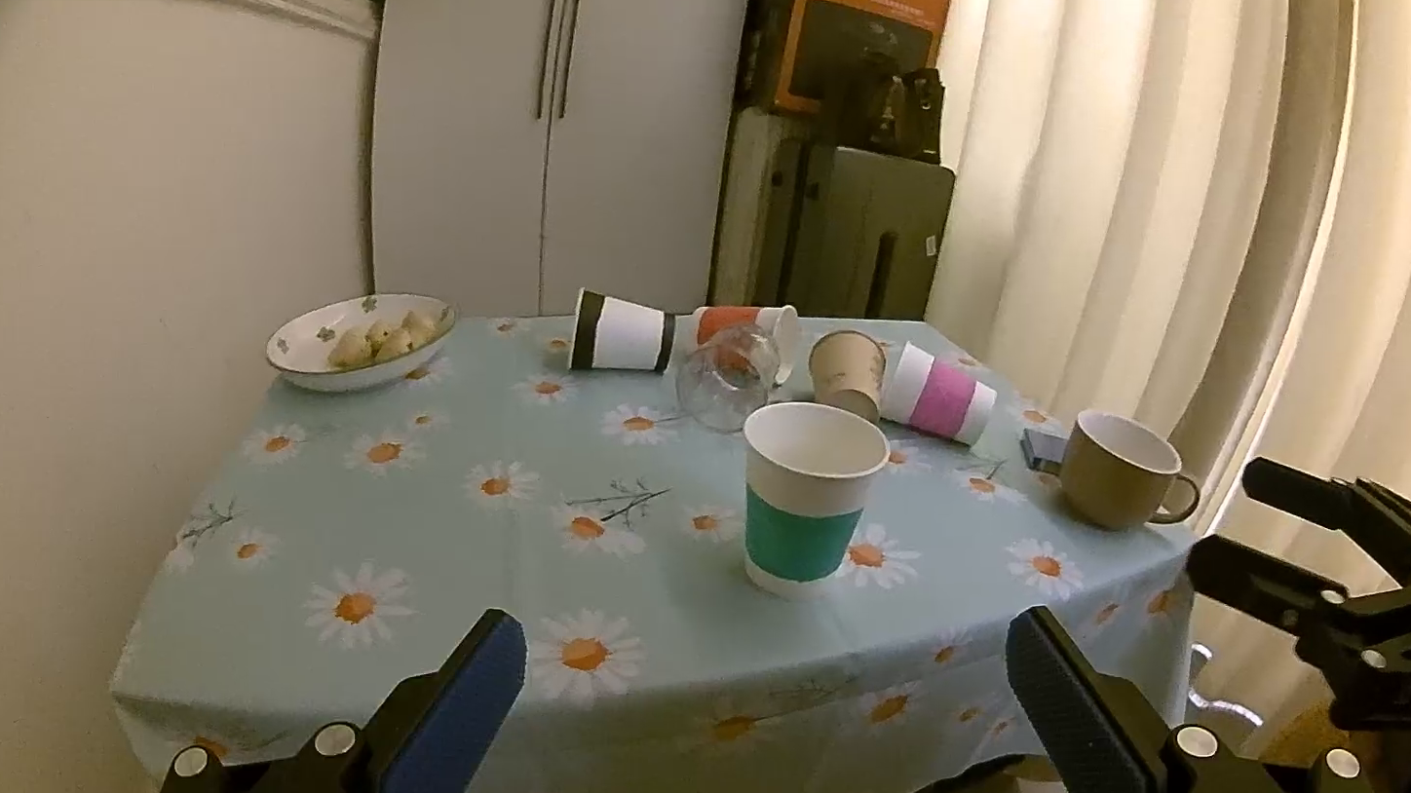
I need the width of the teal-banded paper cup at column 791, row 519.
Approximately 6.0 cm.
Guess the length of the teal-banded paper cup at column 791, row 519.
Approximately 10.6 cm.
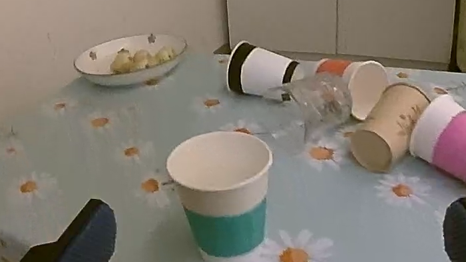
I need the width of the tan cup at column 379, row 143.
Approximately 5.0 cm.
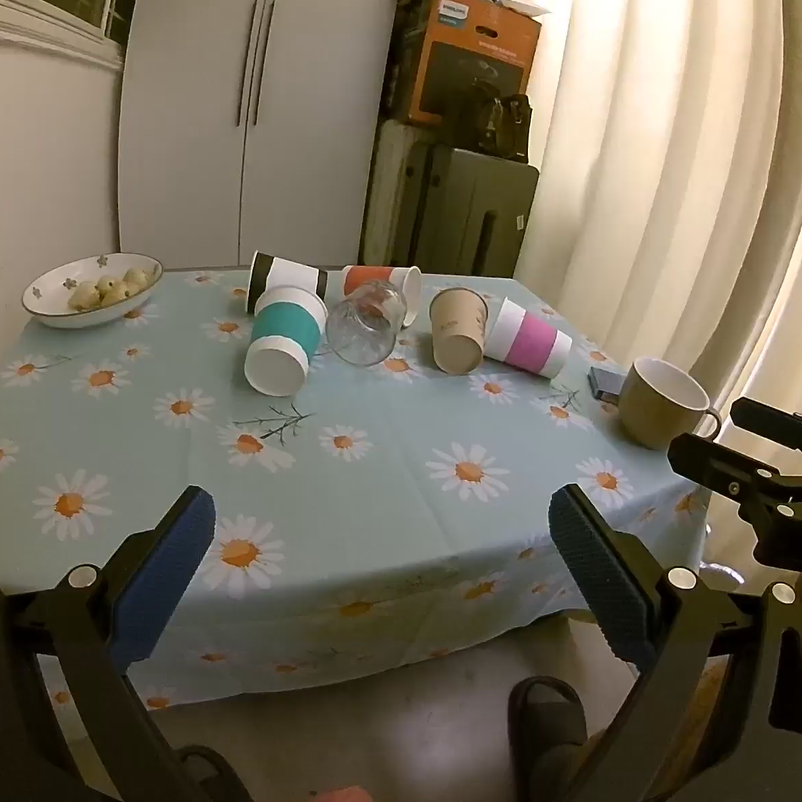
I need the width of the teal-banded cup at column 290, row 316.
Approximately 5.9 cm.
